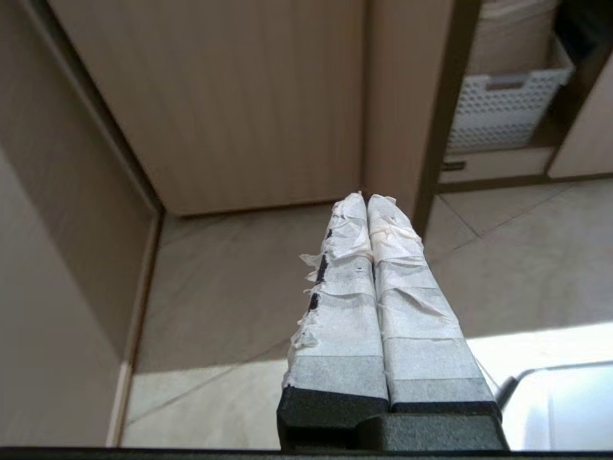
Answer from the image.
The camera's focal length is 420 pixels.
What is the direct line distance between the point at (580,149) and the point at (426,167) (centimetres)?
77.1 centimetres
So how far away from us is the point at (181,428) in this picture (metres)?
0.711 metres
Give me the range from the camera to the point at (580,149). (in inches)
33.3 inches
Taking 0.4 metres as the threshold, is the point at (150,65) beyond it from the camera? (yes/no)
yes
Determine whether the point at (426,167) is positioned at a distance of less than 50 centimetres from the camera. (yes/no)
yes
